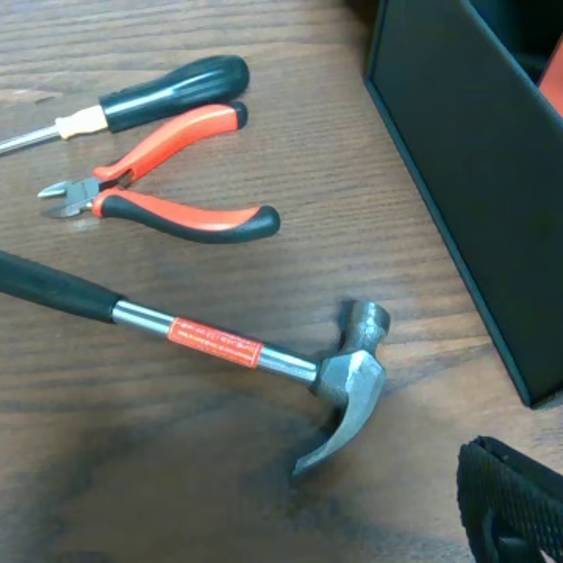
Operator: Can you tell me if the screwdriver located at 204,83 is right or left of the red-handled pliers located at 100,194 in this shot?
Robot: right
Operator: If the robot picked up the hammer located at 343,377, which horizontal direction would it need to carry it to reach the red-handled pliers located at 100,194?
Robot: left
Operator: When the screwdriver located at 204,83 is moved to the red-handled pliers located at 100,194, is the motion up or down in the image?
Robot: down
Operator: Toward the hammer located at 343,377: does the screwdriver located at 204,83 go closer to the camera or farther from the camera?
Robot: closer
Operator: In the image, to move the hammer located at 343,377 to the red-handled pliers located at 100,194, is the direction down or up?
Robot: up
